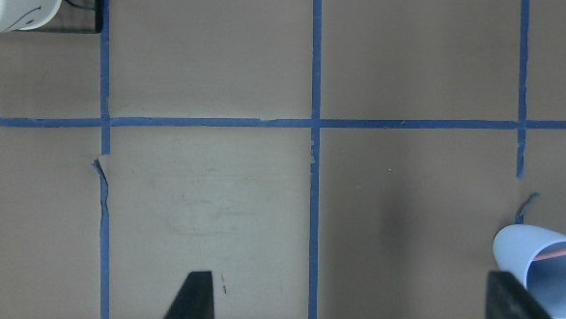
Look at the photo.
Point to any cup, then give the depth in millimeters.
(552, 274), 482 millimeters
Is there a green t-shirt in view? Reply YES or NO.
NO
